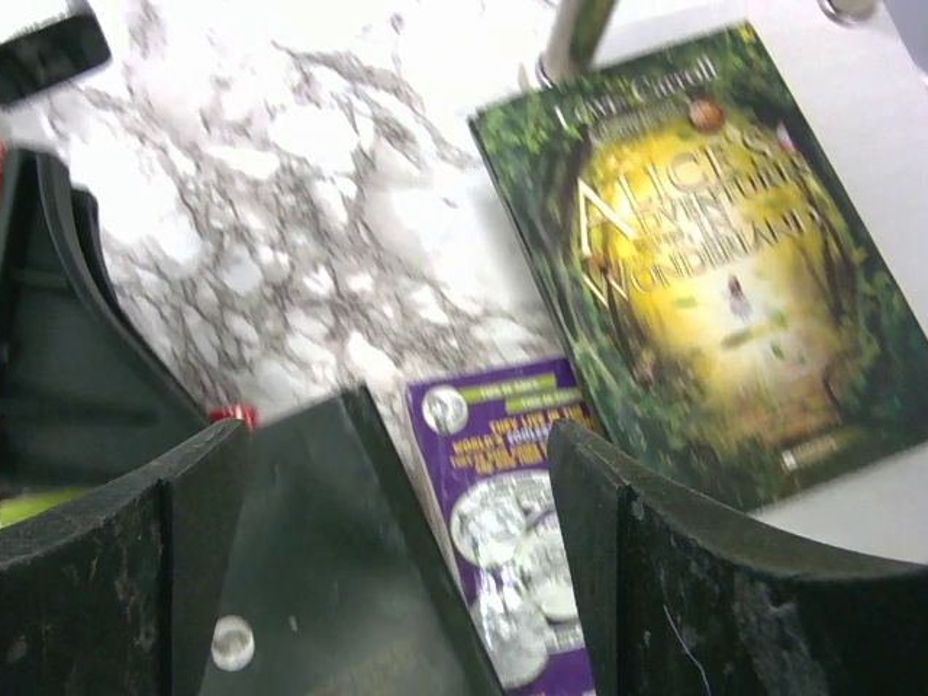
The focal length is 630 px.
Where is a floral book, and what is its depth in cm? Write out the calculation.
Position in the image: (763, 376)
Edge pixels: (631, 59), (811, 484)
Size in pixels = √((811 − 631)² + (484 − 59)²) = 462 px
Physical size ≈ 21.4 cm
Depth = focal length × physical size ÷ size in pixels = 630 × 21.4 ÷ 462 = 29.2 cm
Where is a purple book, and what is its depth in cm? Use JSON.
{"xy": [485, 413], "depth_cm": 32.4}
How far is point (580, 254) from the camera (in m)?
0.287
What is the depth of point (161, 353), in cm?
35.6
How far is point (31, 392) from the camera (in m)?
0.191
